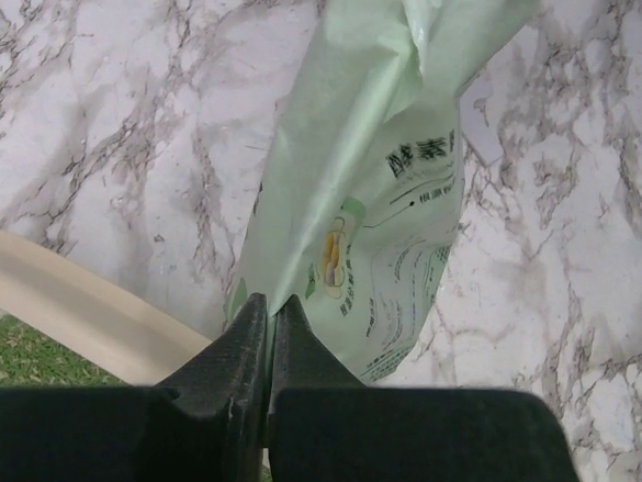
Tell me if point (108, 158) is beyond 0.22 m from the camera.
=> Yes
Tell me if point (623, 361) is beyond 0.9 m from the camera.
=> No
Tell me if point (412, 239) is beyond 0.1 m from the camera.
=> Yes
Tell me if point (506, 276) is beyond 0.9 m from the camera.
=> No
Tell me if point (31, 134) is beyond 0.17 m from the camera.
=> Yes
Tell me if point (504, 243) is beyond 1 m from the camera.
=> No
